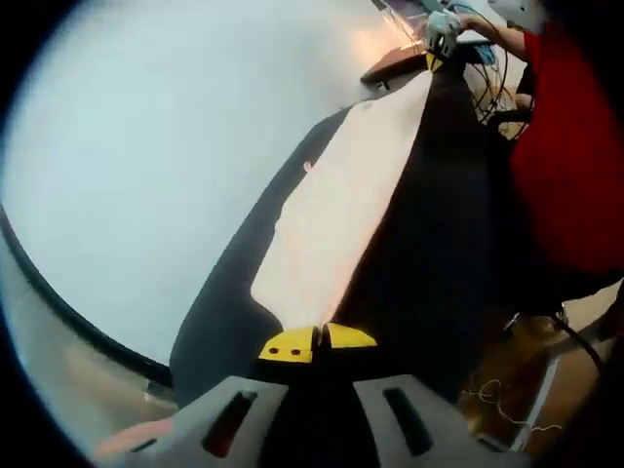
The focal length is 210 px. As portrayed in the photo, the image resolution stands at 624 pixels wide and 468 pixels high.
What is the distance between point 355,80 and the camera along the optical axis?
3.620 feet

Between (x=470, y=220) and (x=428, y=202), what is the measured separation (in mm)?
65

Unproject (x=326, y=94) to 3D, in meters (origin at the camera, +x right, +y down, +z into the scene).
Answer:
(0.048, -0.761, 0.940)

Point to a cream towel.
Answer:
(336, 210)

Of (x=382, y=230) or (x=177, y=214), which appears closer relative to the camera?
(x=382, y=230)

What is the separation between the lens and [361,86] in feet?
3.746

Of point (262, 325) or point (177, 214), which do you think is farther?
point (177, 214)

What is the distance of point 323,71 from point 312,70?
8.8 centimetres

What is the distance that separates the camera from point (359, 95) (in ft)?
3.687

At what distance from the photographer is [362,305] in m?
0.216

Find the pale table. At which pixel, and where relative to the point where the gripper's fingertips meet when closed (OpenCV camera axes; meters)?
(167, 167), offset (-0.479, -0.265, 0.386)

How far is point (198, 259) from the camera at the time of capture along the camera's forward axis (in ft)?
1.971

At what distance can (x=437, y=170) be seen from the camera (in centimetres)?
25.3

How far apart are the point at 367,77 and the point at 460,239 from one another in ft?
4.749

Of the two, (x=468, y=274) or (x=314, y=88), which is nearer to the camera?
(x=468, y=274)

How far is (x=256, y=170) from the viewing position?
28.74 inches

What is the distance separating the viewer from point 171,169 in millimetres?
520

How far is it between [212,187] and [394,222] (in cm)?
60.1

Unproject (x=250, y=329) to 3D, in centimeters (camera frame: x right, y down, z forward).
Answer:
(-11.5, 16.2, 31.4)
